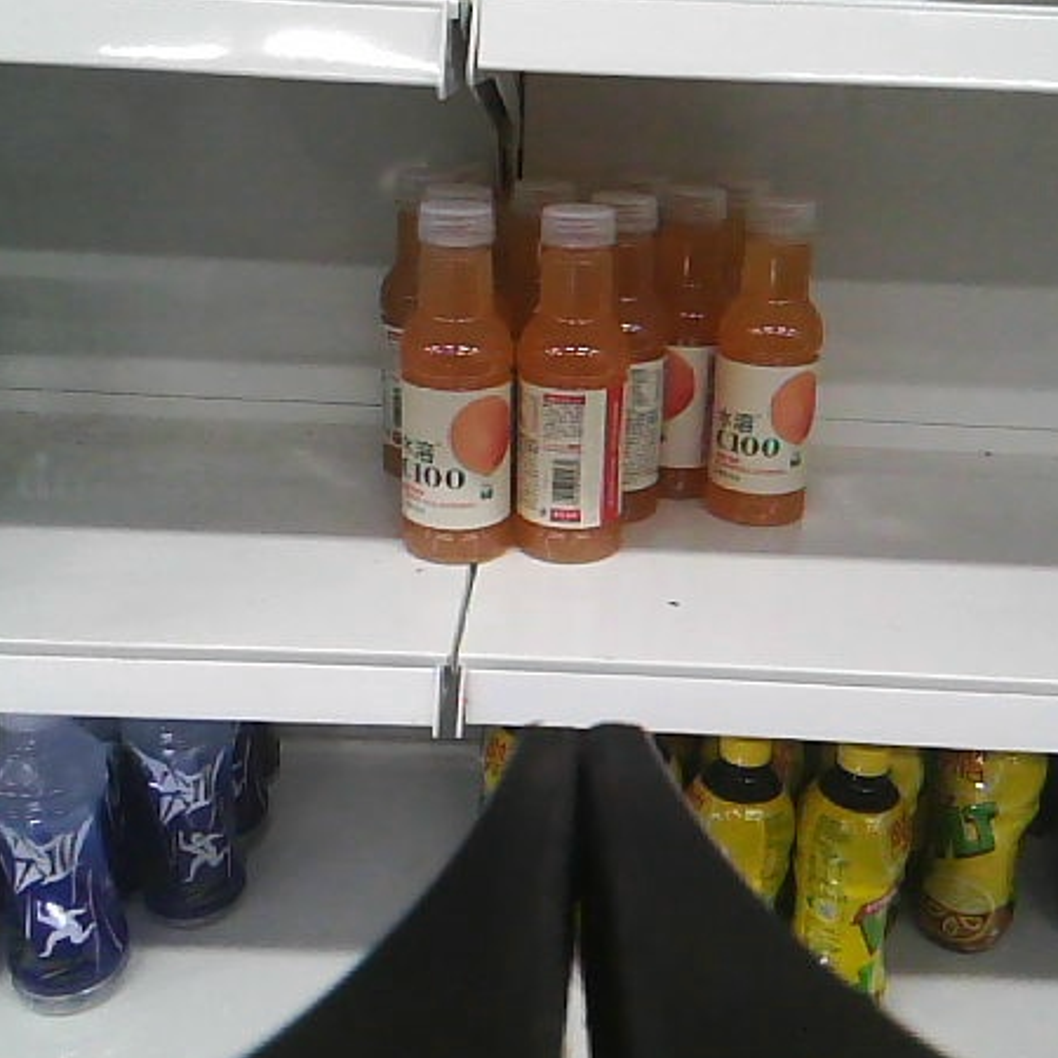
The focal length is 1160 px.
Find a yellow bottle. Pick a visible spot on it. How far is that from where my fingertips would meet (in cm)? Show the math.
Where the fingertips would meet: at (574, 811), depth ≈ 12.0 cm
Yellow bottle: at (849, 845), depth ≈ 68.1 cm
Ahead = object depth - fingertip depth = 68.1 - 12.0 = 56.1 cm
Right of the fingertips ≈ 16.2 cm
Down from the fingertips ≈ 15.9 cm
Straight-line distance = √(ahead² + right² + down²) = √(56.1² + 16.2² + 15.9²) = 60.5 cm
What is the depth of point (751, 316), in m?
0.696
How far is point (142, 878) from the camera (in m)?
0.792
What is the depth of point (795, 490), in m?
0.733
